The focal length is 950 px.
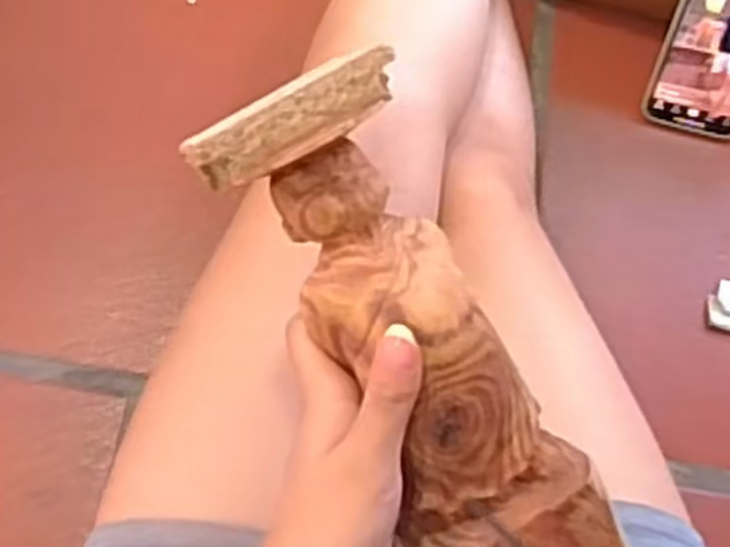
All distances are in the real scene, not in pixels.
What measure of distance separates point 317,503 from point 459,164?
327 millimetres

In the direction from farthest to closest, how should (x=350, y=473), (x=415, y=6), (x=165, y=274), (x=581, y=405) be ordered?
1. (x=165, y=274)
2. (x=415, y=6)
3. (x=581, y=405)
4. (x=350, y=473)

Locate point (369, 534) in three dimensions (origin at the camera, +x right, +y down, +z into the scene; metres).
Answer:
(0.002, 0.100, 0.361)

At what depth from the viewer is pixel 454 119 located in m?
0.65

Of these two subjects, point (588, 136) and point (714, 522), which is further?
point (588, 136)

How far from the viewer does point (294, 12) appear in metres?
0.83

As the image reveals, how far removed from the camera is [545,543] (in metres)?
0.39

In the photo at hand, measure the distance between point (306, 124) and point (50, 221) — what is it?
0.43 metres

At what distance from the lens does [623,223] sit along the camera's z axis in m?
0.76

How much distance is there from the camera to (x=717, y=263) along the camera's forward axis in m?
0.74

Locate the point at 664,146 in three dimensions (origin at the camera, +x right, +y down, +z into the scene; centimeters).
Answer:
(24.3, -10.2, 79.1)

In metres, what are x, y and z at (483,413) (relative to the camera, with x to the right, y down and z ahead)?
(0.047, 0.056, 0.380)

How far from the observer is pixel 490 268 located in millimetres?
594

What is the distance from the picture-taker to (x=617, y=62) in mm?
821

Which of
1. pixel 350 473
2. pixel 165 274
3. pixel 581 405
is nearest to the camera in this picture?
pixel 350 473

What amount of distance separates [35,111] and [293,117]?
463 mm

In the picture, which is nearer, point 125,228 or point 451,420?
point 451,420

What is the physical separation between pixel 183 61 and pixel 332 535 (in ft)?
1.77

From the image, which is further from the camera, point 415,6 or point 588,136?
point 588,136

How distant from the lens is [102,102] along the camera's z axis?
2.534 feet

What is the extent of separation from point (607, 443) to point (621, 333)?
0.20m

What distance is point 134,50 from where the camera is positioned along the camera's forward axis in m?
0.80

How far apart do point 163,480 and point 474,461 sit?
18.9 cm
